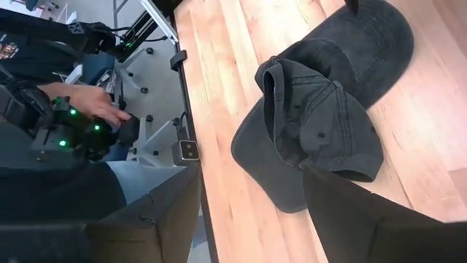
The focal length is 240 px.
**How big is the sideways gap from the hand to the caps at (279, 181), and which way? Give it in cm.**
Right by 6.4 centimeters

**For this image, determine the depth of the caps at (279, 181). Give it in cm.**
37.6 centimeters

